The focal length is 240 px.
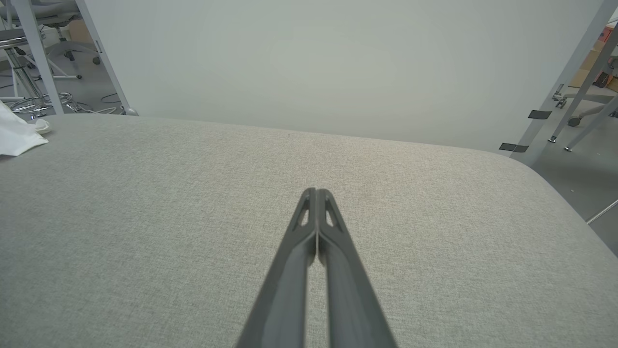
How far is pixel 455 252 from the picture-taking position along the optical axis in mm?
249

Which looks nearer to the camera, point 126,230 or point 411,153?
point 126,230

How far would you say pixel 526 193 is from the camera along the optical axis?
0.343 meters

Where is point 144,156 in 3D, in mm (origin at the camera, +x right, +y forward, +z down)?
(-253, 357, -26)

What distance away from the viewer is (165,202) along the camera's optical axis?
0.935 feet

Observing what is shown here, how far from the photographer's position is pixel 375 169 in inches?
14.17

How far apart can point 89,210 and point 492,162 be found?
23.77 inches

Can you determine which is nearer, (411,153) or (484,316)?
(484,316)

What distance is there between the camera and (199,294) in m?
0.206

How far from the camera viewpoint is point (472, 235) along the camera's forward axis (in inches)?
10.56

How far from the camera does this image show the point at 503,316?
0.658 feet

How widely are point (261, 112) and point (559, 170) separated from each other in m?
1.500

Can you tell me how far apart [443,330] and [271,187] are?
0.229 m

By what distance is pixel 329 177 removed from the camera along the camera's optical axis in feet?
1.108

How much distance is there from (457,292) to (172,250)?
0.910ft

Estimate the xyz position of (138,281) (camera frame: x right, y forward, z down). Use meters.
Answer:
(-0.157, 0.212, 0.099)

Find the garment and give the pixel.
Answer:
(17, 136)
